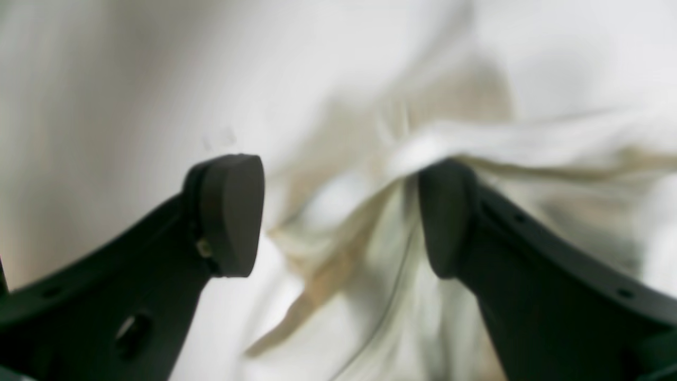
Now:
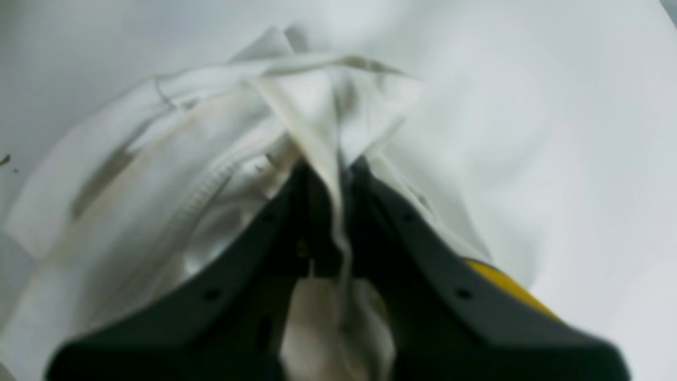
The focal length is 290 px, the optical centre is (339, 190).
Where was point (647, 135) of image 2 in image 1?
out of view
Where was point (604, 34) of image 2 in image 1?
out of view
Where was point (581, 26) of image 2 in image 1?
out of view
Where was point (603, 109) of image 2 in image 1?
out of view
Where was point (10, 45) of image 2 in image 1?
[237, 46]
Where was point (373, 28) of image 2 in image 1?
[567, 75]
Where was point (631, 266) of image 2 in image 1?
out of view
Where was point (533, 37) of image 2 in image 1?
out of view
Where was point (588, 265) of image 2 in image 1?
out of view
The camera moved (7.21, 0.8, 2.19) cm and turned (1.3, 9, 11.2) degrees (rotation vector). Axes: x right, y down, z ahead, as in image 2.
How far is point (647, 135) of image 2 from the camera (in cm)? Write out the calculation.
Match in image 1: out of view, so can't triangulate
Estimated depth ~ 17.7 cm
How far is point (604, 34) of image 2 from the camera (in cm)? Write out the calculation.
Match in image 1: out of view, so can't triangulate
Estimated depth ~ 17.1 cm
